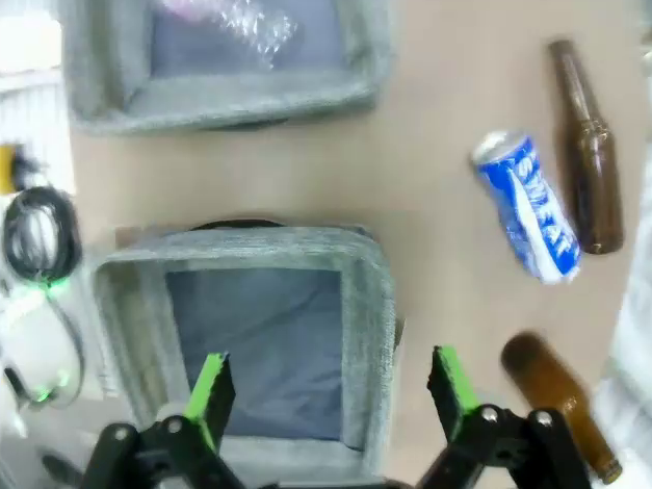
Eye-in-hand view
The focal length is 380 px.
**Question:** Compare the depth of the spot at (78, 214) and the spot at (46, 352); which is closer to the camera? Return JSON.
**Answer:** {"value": "spot at (78, 214)"}

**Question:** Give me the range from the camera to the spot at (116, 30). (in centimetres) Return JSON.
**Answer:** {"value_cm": 24.4}

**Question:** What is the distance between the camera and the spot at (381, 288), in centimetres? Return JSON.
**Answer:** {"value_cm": 24.2}

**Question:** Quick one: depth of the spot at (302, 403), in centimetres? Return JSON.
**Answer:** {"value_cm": 35.9}

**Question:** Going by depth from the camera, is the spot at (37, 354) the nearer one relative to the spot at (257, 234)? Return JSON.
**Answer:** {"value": false}

